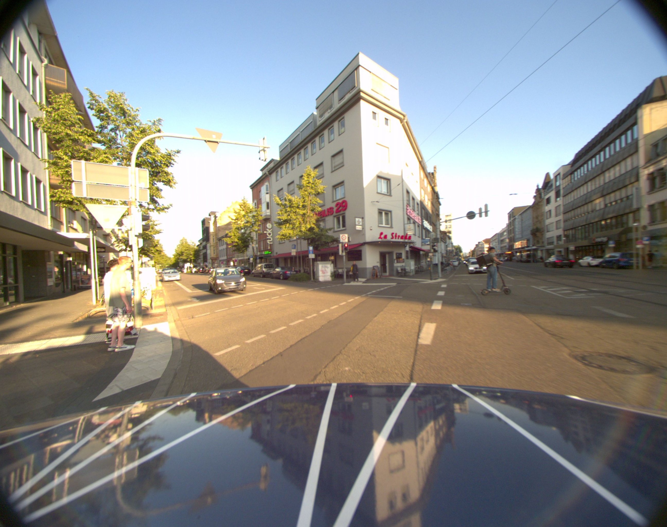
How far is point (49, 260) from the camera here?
46.1ft

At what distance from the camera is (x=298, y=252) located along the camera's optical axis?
25.6m

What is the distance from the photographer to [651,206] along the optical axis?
83.7 ft

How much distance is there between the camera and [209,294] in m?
14.1

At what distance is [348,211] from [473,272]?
14630 millimetres

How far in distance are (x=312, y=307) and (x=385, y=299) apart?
2918 millimetres

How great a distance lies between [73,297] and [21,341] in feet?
38.6

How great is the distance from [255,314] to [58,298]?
15.1m

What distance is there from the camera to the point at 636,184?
27510 millimetres

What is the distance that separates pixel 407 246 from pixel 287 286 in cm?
1461

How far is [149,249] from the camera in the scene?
1853 cm

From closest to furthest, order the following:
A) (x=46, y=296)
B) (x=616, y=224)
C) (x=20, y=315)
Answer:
(x=20, y=315) → (x=46, y=296) → (x=616, y=224)

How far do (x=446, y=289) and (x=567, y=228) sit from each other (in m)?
52.4

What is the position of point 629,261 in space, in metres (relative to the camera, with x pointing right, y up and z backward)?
(29.38, 0.51, -23.36)

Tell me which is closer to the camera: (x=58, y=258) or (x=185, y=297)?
(x=185, y=297)

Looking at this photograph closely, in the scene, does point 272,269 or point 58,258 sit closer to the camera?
point 58,258

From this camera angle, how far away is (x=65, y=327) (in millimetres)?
6847

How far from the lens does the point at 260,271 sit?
28432 mm

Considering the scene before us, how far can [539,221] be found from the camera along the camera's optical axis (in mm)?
63641

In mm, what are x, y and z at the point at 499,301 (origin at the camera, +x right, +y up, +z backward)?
(5691, -1222, -8077)

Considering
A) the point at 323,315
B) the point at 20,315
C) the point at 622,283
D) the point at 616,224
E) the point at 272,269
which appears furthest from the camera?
the point at 616,224

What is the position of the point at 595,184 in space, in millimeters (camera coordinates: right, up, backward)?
(39916, 12513, -35870)

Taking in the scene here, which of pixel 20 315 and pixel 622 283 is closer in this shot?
pixel 20 315
